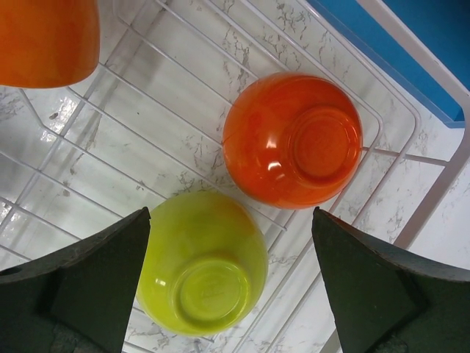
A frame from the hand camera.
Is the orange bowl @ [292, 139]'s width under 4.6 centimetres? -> no
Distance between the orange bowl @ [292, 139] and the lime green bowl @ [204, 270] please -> around 9.8 centimetres
